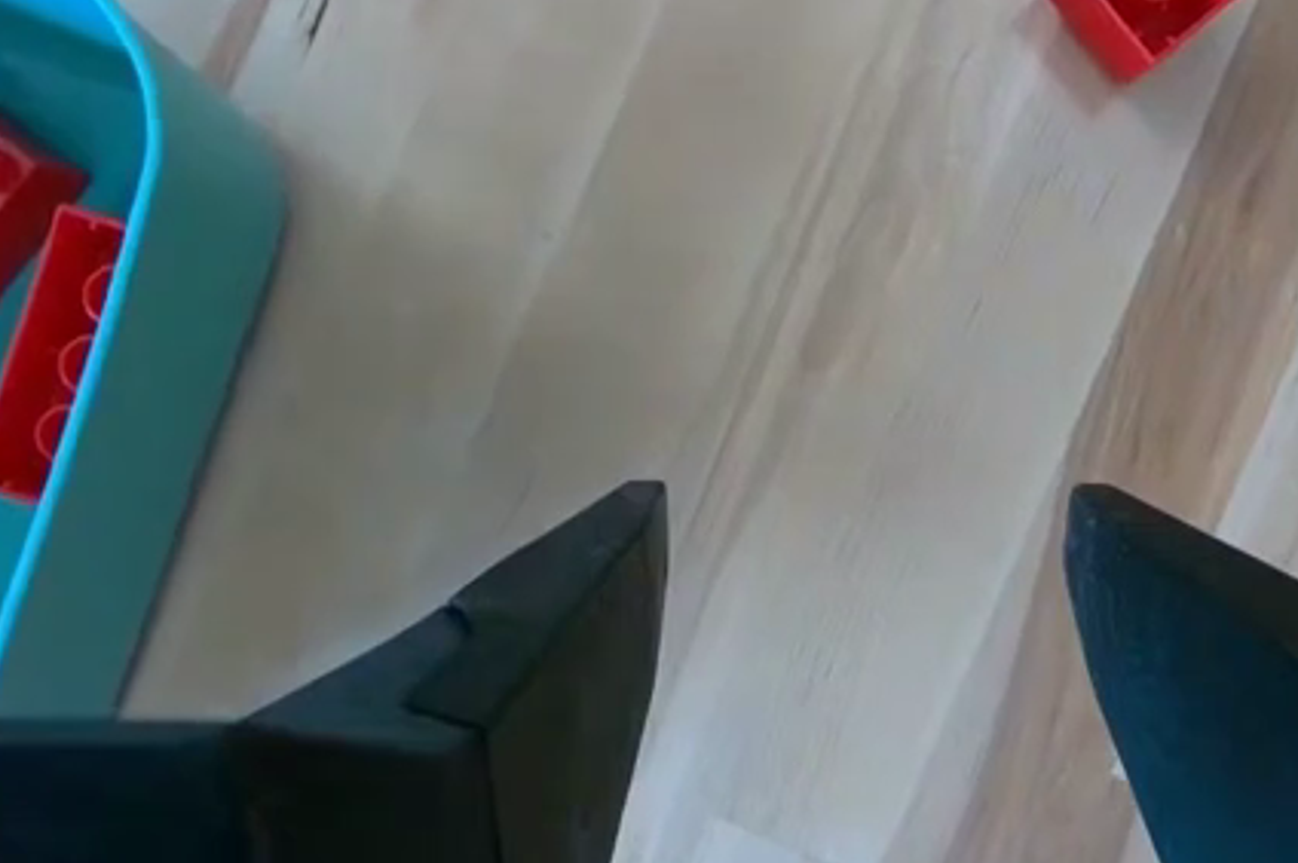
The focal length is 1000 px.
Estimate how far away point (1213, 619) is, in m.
0.077
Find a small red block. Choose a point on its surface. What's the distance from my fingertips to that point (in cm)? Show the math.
Where the fingertips would meet: at (885, 535), depth ≈ 11.0 cm
Small red block: at (47, 353), depth ≈ 21.6 cm
Ahead = object depth − fingertip depth = 21.6 − 11.0 = 10.6 cm
Right of the fingertips ≈ -17.5 cm
Down from the fingertips ≈ -2.1 cm
Total distance = √(ahead² + right² + down²) = √(10.6² + (-17.5)² + (-2.1)²) = 20.6 cm
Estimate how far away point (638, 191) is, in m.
0.241
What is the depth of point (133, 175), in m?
0.236
